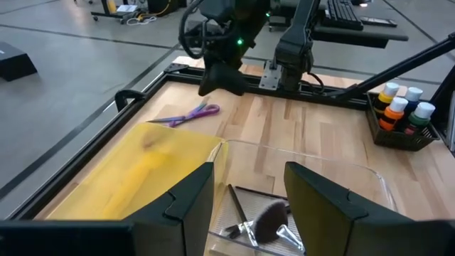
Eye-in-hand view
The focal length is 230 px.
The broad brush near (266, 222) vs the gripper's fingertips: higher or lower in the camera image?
lower
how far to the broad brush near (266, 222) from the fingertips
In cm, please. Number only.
28.8
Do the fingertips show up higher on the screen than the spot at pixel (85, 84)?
no
